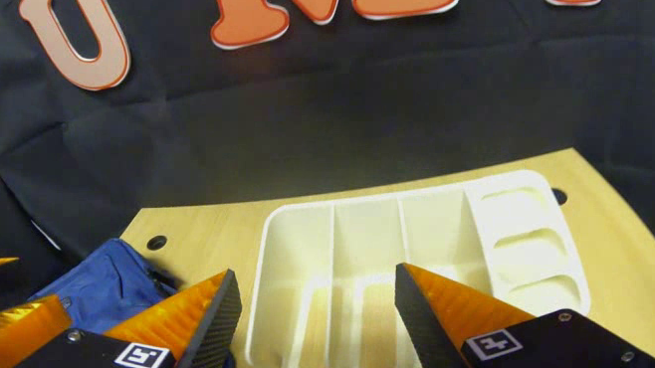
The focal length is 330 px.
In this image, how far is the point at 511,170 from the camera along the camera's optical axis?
1.965ft

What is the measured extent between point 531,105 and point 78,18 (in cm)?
83.2

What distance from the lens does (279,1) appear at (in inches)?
13.72

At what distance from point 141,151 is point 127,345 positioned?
62.8 centimetres

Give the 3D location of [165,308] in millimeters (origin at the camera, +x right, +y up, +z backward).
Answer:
(-61, -58, -107)

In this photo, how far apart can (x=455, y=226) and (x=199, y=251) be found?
0.480m

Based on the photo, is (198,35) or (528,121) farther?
(528,121)

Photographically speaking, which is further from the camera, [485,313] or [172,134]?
[172,134]

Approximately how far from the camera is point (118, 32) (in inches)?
14.94

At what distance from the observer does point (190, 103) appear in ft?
1.626

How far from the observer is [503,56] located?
413mm

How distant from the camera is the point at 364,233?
0.409m

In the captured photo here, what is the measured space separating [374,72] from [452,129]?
0.196 meters

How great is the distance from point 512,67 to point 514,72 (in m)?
0.012

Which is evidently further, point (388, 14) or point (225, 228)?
point (225, 228)

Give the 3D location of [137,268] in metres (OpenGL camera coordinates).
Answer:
(-0.293, -0.163, -0.432)

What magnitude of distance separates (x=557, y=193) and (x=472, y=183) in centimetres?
32.0

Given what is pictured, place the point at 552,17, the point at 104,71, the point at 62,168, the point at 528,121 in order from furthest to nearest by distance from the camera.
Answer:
1. the point at 62,168
2. the point at 528,121
3. the point at 104,71
4. the point at 552,17

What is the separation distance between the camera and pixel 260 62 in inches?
16.94

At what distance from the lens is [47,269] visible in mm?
594

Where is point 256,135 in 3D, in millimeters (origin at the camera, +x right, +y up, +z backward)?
(-125, 95, -552)

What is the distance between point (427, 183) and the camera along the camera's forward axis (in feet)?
2.100

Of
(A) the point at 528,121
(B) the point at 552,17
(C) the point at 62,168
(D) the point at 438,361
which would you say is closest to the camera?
(D) the point at 438,361
